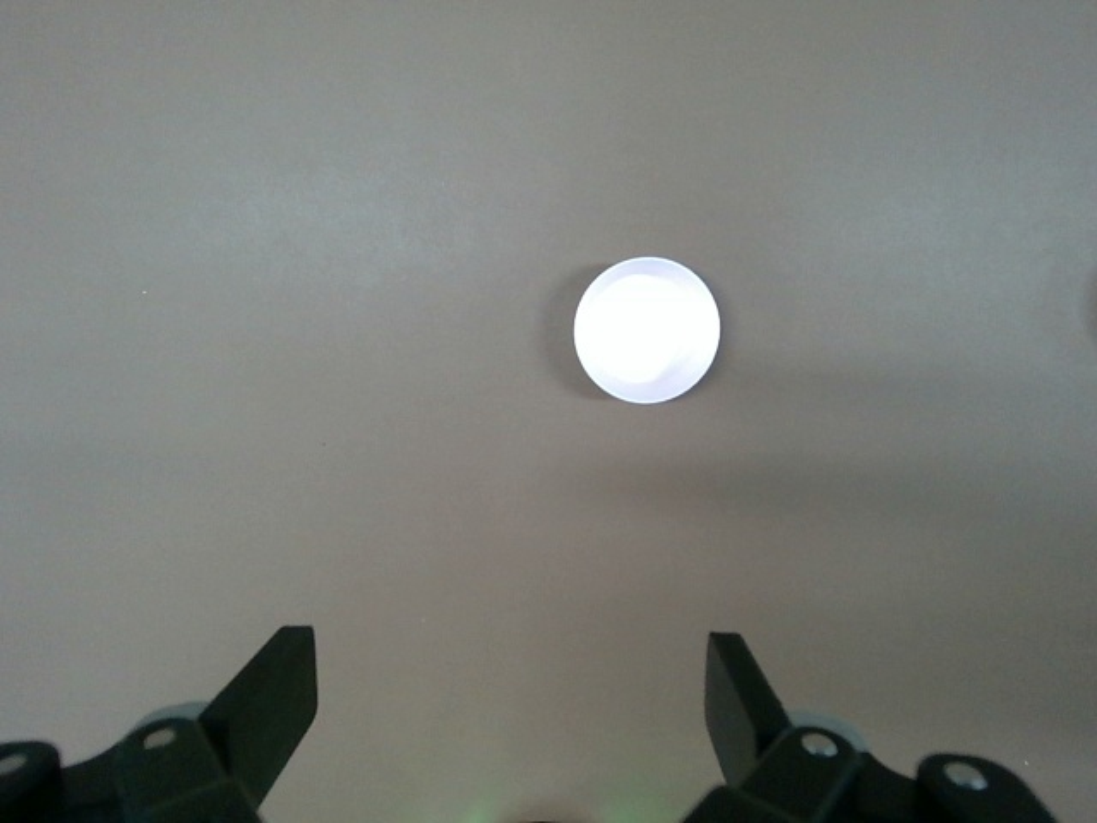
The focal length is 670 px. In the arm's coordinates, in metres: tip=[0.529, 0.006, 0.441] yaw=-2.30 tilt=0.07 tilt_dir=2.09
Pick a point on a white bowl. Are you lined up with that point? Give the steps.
White bowl: at (645, 333)
Going straight down, the gripper lands at: (553, 413)
Offset right in the picture ≈ 0.082 m
Offset up in the picture ≈ 0.070 m
Picture right, in the arm's axes = (cos(yaw), sin(yaw)) = (cos(-2.30), sin(-2.30)) = (-0.666, -0.746)
Picture up, in the arm's axes = (-sin(yaw), cos(yaw)) = (0.746, -0.666)
Move = offset right × picture right + offset up × picture up = 0.082 × (-0.666, -0.746) + 0.070 × (0.746, -0.666) = (-0.002, -0.108) m
New position = tip + move = (0.529, 0.006) + (-0.002, -0.108) = (0.527, -0.102) m
Distance to move = √((-0.002)² + (-0.108)²) = 0.108 m
Lined up (within 0.02 m)? 0.108 ≥ 0.02, so no
